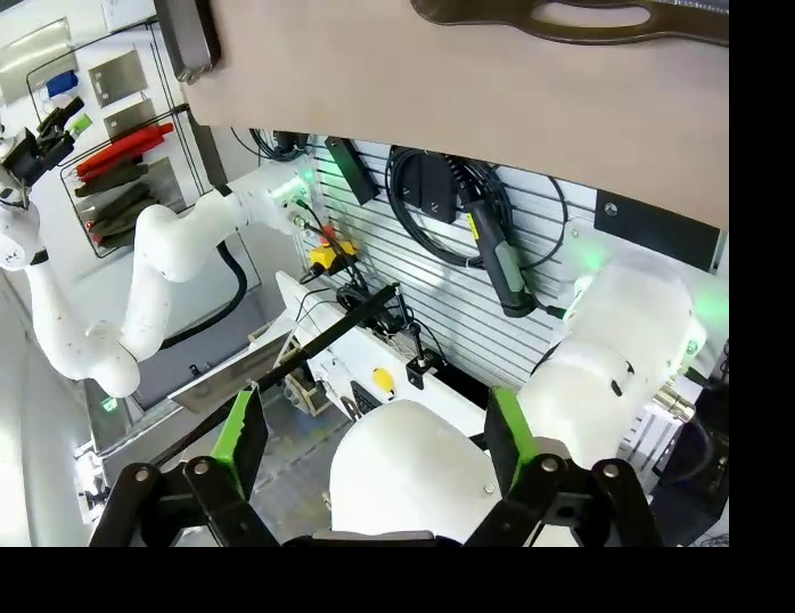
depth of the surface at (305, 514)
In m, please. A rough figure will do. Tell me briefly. Estimated at 3.3 meters.
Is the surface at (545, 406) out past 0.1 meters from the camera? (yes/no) Yes
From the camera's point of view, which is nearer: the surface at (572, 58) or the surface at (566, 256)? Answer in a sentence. The surface at (572, 58) is the nearer one.
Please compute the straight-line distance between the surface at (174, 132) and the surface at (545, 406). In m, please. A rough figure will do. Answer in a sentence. I get 4.6 meters.
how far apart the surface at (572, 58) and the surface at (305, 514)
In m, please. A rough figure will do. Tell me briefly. Somewhere around 3.9 meters.
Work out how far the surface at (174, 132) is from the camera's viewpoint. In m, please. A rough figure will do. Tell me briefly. Somewhere near 4.0 meters.
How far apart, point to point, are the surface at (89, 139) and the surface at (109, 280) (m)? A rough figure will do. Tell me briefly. approx 1.6 meters
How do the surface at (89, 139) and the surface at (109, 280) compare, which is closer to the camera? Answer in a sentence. The surface at (89, 139) is nearer.
